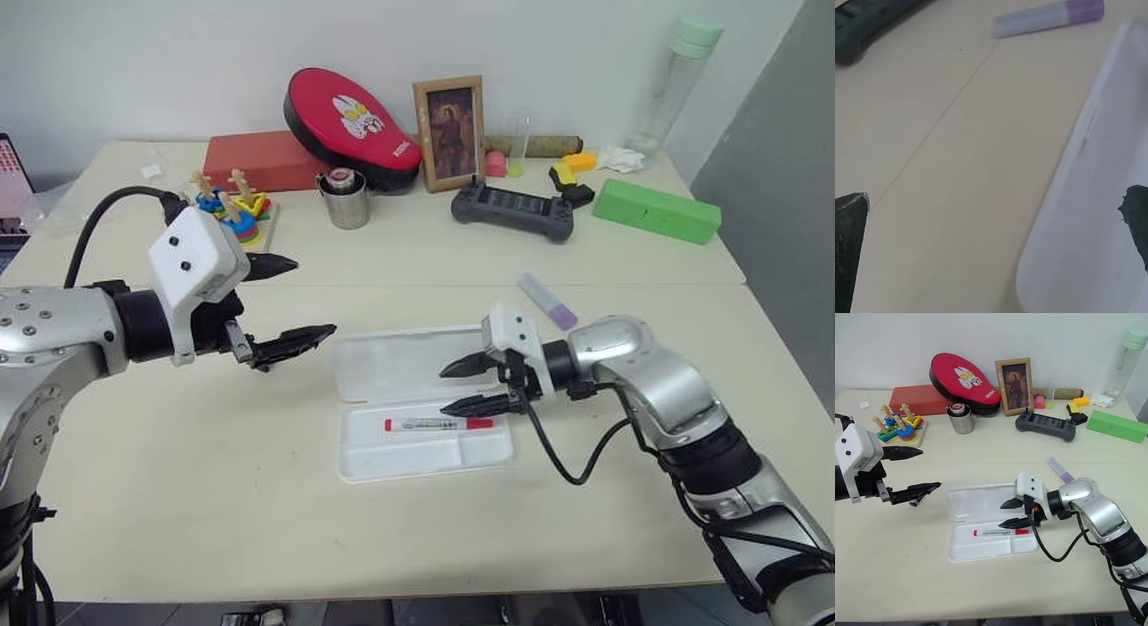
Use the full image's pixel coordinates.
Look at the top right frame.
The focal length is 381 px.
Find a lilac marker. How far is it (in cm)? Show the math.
Location: (1049, 17)
Endpoints: (992, 28), (1104, 6)
Size in the image = √((1104 − 992)² + (28 − 6)²) = 114 px
Actual size ≈ 11.1 cm
Depth = focal length × actual size ÷ size in the image = 381 × 11.1 ÷ 114 = 37.1 cm
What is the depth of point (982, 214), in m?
0.28
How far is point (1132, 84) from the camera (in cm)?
23.2
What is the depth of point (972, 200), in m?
0.29
